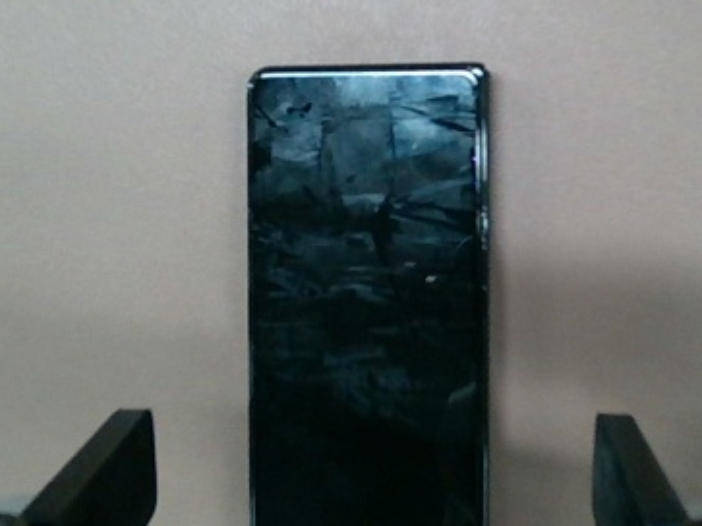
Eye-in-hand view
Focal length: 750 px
Query: What is the up/down distance the TCP must travel in the tool frame to align with the small black phone located at (368, 155), in cm?
Result: Up 5.4cm.
Query: How far ahead along the tool axis is the small black phone located at (368, 155) from the TCP, in cm?
Result: 5.9cm.
Query: how much left or right till im lined up with the small black phone located at (368, 155)
Measure in cm.
Result: Left 0.6cm.
